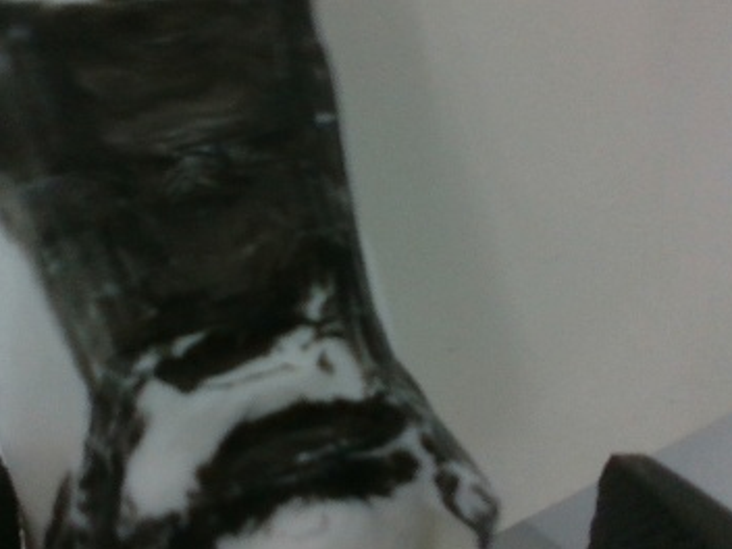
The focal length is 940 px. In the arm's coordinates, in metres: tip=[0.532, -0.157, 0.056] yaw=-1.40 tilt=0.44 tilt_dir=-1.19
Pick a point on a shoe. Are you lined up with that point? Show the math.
Shoe: at (179, 271)
Where the gripper would land: (314, 518)
Offset right in the image ≈ -0.022 m
Offset up in the image ≈ 0.037 m
Image right, in the arm's axes = (cos(yaw), sin(yaw)) = (cos(-1.40), sin(-1.40)) = (0.170, -0.985)
Image up, in the arm's axes = (-sin(yaw), cos(yaw)) = (0.985, 0.170)
Move = offset right × image right + offset up × image up = -0.022 × (0.170, -0.985) + 0.037 × (0.985, 0.170) = (0.033, 0.028) m
New position = tip + move = (0.532, -0.157) + (0.033, 0.028) = (0.565, -0.129) m
Length of the move = √(0.033² + 0.028²) = 0.043 m
Lined up (within 0.02 m)? 0.043 ≥ 0.02, so no
